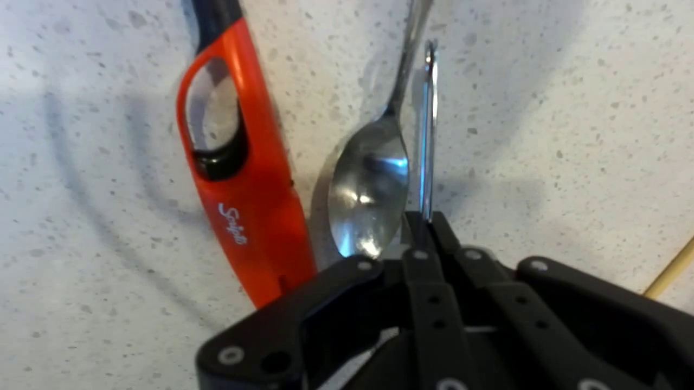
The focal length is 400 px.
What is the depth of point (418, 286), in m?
0.10
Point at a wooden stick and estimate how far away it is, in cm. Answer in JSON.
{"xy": [669, 269], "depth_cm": 27.5}
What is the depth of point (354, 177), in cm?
18.0
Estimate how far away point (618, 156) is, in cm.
22.6
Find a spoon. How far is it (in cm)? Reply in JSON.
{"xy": [369, 187], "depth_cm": 18.2}
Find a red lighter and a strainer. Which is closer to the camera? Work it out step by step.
Red lighter: pixel (265, 205), depth ≈ 16.2 cm
Strainer: pixel (428, 135), depth ≈ 18.2 cm
Compare the depths: 16.2 < 18.2
Closer: red lighter
